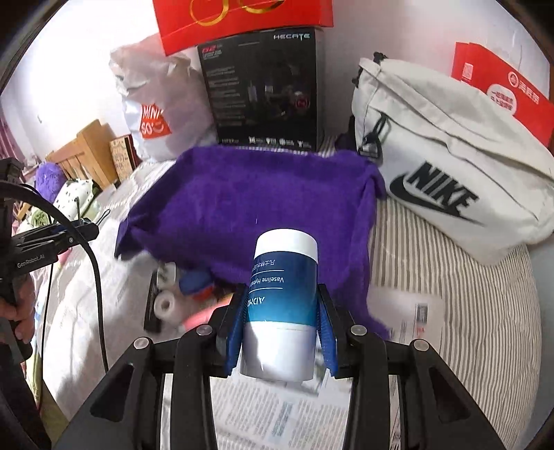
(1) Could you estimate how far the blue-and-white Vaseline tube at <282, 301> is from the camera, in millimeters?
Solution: 90 millimeters, roughly.
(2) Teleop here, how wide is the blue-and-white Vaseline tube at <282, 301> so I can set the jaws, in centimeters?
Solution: 3.3 centimeters, roughly.
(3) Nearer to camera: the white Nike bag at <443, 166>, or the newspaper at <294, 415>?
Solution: The newspaper is closest.
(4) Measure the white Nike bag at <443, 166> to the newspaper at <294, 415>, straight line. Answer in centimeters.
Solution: Roughly 30.1 centimeters.
